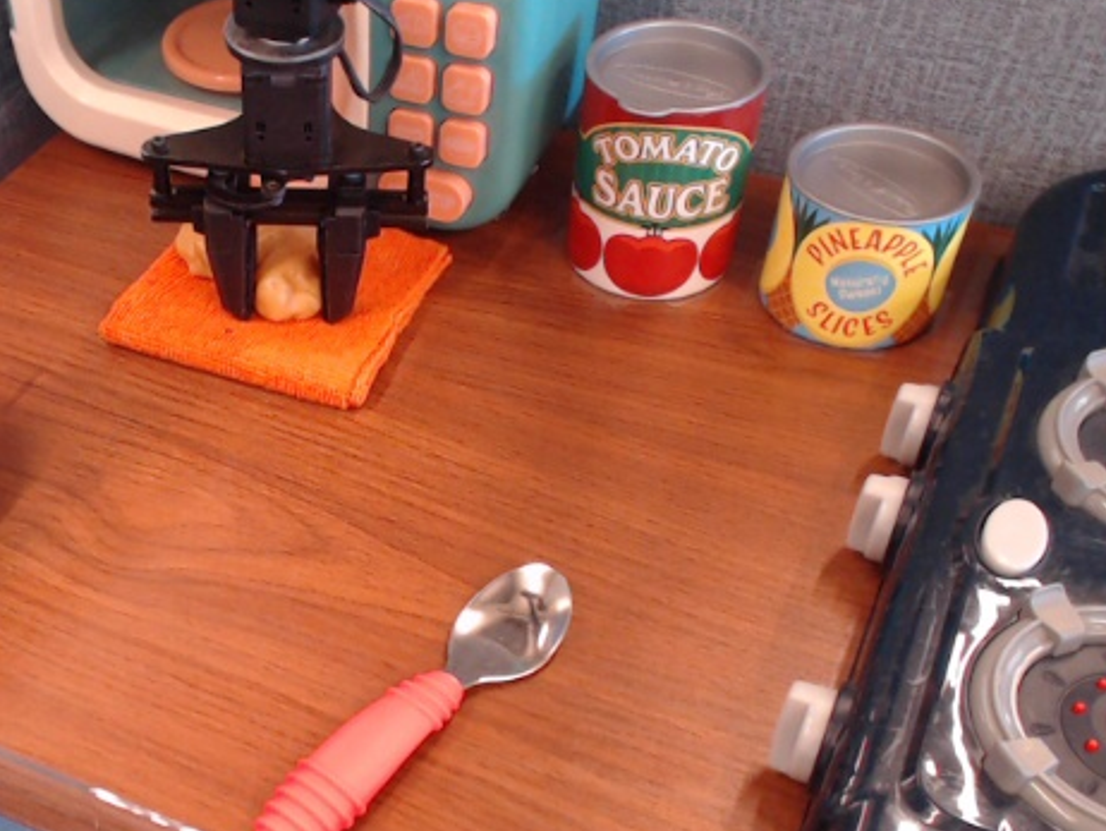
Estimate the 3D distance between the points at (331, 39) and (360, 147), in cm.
4.7
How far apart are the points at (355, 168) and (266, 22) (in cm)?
6.0
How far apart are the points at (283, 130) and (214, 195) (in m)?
0.038
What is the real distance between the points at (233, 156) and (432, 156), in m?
0.070
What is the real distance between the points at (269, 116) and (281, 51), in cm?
2.7
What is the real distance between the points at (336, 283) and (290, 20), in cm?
10.1
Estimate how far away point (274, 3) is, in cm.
46.5
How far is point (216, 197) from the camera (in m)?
0.518
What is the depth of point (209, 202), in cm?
51.6
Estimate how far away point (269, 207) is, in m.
0.524
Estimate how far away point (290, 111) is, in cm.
49.1
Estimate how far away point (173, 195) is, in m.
0.526
